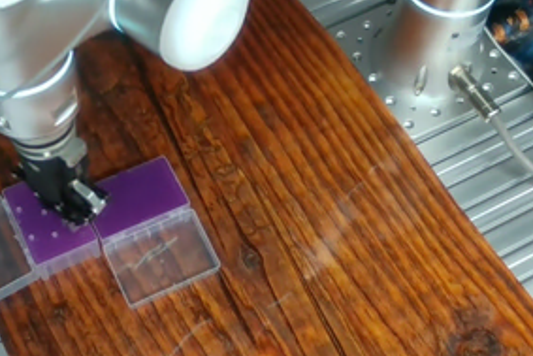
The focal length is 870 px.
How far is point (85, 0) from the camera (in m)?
0.732
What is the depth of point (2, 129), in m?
0.828
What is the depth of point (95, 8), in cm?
74.2
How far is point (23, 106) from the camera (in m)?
0.798
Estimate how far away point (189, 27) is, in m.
0.712
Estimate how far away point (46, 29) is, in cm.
73.0
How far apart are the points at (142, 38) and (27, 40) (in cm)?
9.6
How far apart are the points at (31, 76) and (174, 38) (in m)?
0.138
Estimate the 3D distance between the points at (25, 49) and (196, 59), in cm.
14.5
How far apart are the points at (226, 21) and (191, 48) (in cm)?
4.1
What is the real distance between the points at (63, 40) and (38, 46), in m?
0.040
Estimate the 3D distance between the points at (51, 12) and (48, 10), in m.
0.005
